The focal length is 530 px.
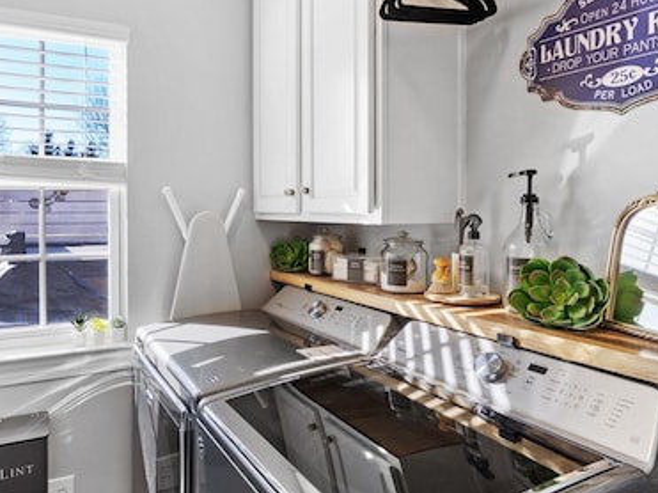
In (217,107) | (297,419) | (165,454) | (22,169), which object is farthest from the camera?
(217,107)

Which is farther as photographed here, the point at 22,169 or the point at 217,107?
the point at 217,107

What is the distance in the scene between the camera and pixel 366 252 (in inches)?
88.7

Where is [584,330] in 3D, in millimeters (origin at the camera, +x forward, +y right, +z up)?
(1247, 547, -178)

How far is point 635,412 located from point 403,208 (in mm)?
810

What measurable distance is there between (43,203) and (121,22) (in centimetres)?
81

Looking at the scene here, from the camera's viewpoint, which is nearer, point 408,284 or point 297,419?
point 297,419

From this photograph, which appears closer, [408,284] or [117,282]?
[408,284]

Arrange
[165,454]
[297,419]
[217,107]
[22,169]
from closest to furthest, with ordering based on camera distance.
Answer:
[297,419] → [165,454] → [22,169] → [217,107]

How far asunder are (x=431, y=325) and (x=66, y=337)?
4.84 feet

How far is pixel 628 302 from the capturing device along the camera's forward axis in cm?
126

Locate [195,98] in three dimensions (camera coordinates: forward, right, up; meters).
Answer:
(2.23, -0.59, 0.65)

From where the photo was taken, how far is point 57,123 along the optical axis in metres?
2.01

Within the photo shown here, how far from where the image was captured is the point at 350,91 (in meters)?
1.70

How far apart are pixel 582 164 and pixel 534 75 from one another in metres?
0.29

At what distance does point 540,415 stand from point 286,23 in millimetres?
1613

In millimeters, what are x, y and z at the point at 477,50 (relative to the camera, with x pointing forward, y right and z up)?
(1706, 463, 624)

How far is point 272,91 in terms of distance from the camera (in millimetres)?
2174

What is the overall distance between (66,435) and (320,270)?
1186 mm

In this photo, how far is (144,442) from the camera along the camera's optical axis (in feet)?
6.31

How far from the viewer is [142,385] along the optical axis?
6.20 feet

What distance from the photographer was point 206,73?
88.6 inches

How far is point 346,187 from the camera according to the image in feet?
5.74
